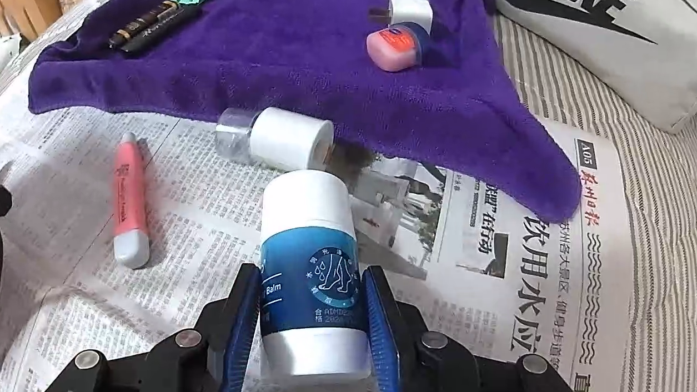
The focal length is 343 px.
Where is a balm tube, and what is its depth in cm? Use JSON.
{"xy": [312, 271], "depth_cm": 9.6}
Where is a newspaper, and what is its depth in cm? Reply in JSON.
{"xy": [555, 309], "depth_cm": 11.8}
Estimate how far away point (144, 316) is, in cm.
12.9
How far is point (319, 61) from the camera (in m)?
0.213
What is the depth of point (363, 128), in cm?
16.3
